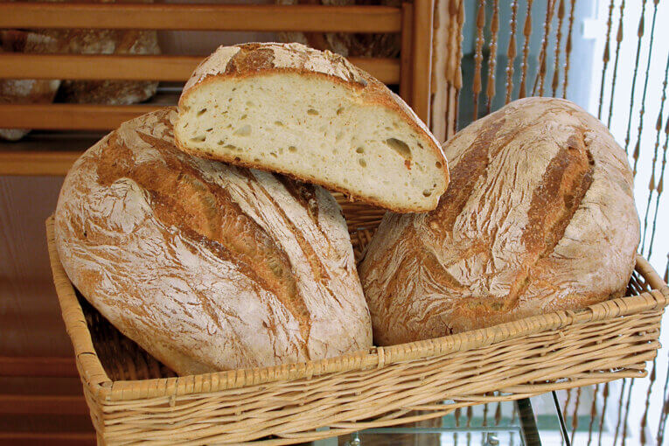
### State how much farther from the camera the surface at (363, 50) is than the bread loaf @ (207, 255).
15.7 in

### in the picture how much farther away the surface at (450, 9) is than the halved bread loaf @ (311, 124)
13.8 in

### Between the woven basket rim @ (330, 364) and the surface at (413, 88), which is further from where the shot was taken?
The surface at (413, 88)

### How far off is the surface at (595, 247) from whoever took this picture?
37.7 in

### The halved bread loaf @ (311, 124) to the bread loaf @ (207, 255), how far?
6.0 in

